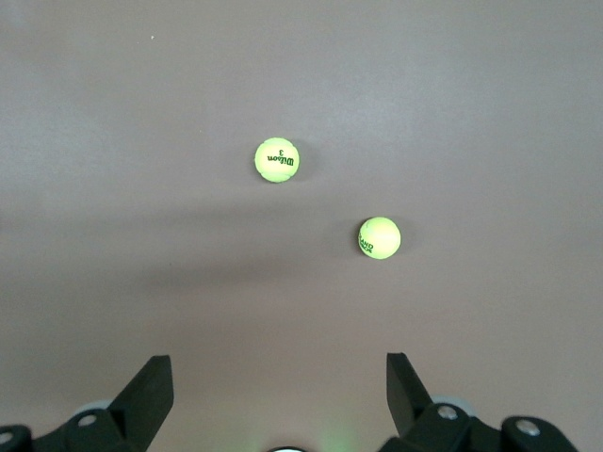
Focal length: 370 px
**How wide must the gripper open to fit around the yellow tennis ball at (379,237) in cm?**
6.5

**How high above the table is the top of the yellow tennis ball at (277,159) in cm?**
6.5

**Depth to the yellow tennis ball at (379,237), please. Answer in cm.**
56.9

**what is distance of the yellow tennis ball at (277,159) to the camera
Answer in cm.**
54.2

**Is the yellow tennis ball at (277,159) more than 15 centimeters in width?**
No.

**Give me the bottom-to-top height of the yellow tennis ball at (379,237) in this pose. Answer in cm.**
6.3

